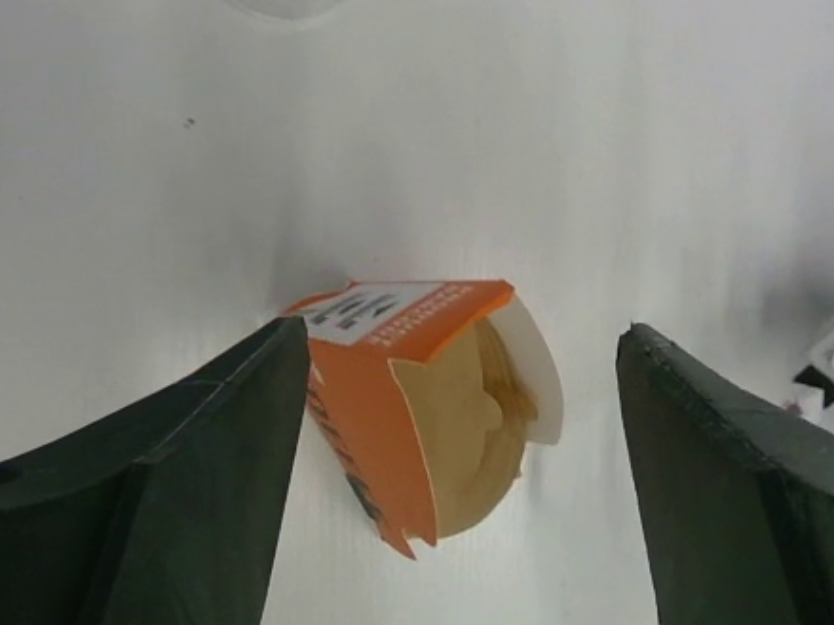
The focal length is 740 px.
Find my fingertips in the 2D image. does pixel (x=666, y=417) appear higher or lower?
In the 2D image, pixel (x=666, y=417) appears lower than the fingertips.
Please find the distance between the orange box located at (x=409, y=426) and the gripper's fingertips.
roughly 119 mm
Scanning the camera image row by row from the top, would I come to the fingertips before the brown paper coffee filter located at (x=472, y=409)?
Yes.
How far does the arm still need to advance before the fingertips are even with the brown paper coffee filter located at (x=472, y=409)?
Looks like 64 mm.
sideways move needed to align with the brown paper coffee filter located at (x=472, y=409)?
Approximately 6 mm right.
